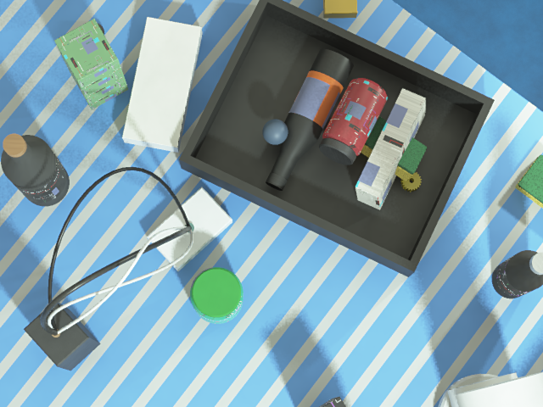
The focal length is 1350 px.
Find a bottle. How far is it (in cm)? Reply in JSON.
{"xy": [518, 275], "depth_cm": 197.1}
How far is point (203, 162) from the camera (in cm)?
207.5
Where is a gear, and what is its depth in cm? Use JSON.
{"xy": [413, 185], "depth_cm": 213.1}
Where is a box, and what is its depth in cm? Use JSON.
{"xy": [390, 148], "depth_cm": 206.5}
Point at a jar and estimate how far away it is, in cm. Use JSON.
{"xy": [216, 295], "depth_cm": 201.3}
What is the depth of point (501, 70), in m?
2.990
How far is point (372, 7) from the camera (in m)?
2.199
